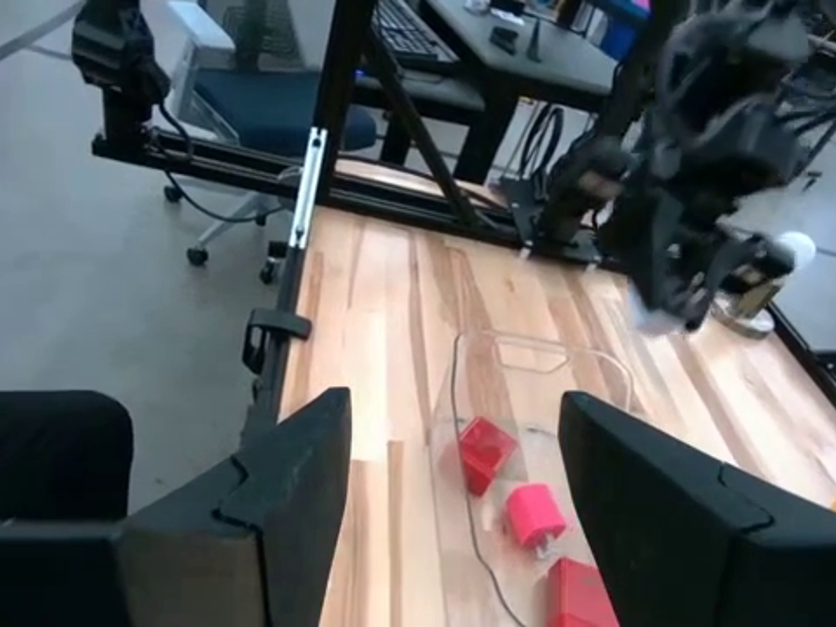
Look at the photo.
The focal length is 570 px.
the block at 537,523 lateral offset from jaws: 0.092 meters to the right.
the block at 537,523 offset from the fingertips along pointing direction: 0.263 meters.
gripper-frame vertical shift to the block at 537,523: 0.253 meters down.
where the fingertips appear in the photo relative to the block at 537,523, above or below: Above.
